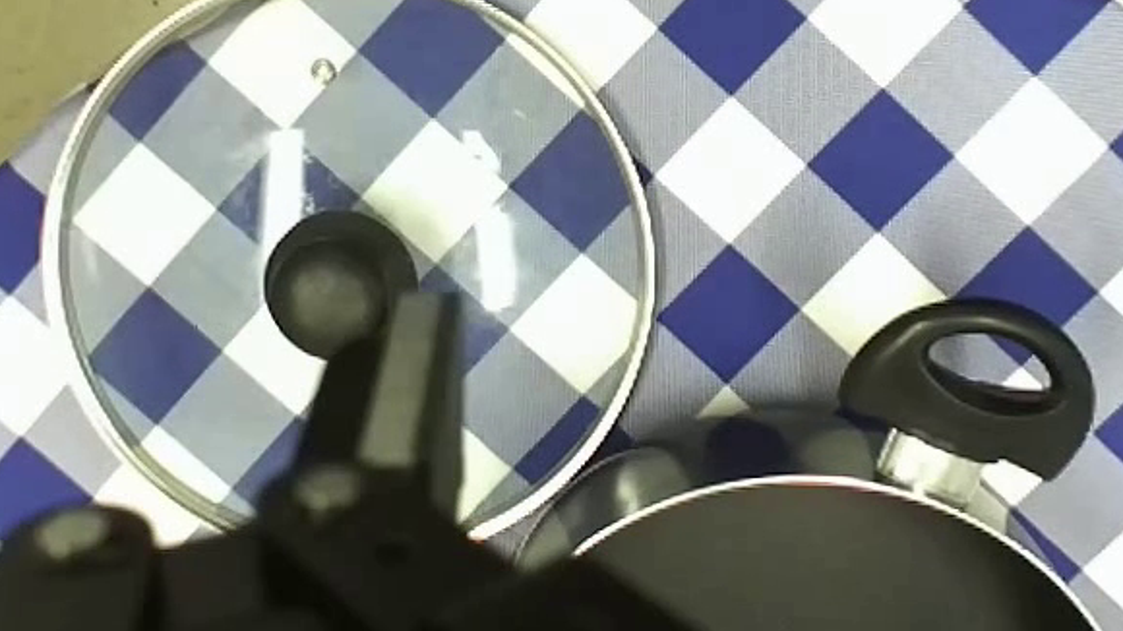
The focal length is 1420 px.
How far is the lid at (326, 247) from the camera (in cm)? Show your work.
Real size ≈ 25.3 cm
Edge pixels: (46, 237), (651, 259)
Size in the image = √((651 − 46)² + (259 − 237)²) = 605 px
Distance from the camera = focal length × real size ÷ size in the image = 1420 × 25.3 ÷ 605 = 59.4 cm
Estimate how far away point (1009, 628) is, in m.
0.51
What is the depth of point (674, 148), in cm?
57.0
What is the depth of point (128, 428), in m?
0.61
